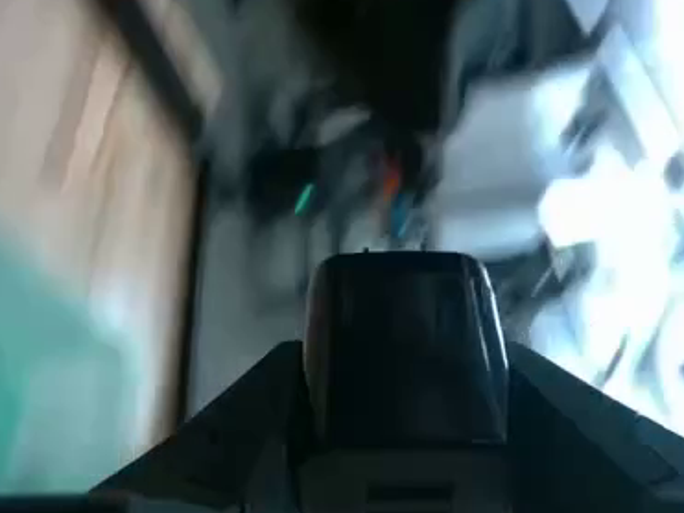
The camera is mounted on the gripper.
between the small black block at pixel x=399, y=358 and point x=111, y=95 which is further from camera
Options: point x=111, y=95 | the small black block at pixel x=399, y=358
point x=111, y=95
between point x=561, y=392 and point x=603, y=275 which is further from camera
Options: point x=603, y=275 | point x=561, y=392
point x=603, y=275
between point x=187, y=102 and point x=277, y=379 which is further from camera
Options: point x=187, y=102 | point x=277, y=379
point x=187, y=102
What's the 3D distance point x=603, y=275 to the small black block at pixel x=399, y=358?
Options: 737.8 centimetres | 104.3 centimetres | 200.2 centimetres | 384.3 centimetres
384.3 centimetres
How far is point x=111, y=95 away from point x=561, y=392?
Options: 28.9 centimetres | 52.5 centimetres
52.5 centimetres
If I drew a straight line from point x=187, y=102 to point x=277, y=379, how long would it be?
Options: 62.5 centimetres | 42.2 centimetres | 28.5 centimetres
62.5 centimetres
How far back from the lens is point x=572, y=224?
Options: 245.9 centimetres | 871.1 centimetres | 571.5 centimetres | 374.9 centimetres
374.9 centimetres
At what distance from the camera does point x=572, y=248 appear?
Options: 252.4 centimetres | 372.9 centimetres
372.9 centimetres
